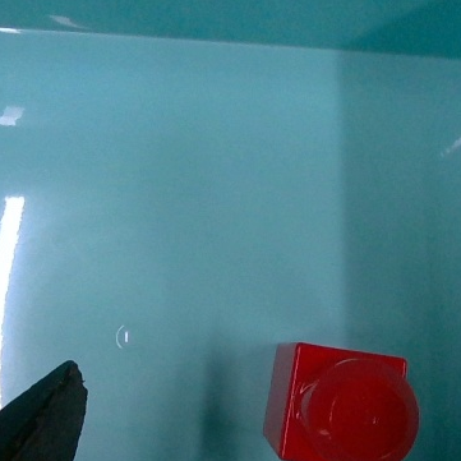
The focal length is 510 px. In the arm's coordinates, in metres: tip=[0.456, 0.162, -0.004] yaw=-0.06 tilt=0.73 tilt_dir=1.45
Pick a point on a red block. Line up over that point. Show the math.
Red block: at (342, 408)
Going straight down, the gripper lands at: (271, 388)
Gap right in the image ≈ 0.014 m
Gap up in the image ≈ -0.003 m
Image right, in the arm's axes = (cos(yaw), sin(yaw)) = (cos(-0.06), sin(-0.06)) = (0.998, -0.060)
Image up, in the arm's axes = (-sin(yaw), cos(yaw)) = (0.060, 0.998)
Move = gap right * image right + gap up * image up = 0.014 * (0.998, -0.060) + (-0.003) * (0.060, 0.998) = (0.014, -0.004) m
Goal = tip + move = (0.456, 0.162) + (0.014, -0.004) = (0.470, 0.158) m
Distance to move = sqrt(0.014^2 + (-0.004)^2) = 0.015 m
Lined up to begin with (within 0.02 m)? 0.015 < 0.02, so yes
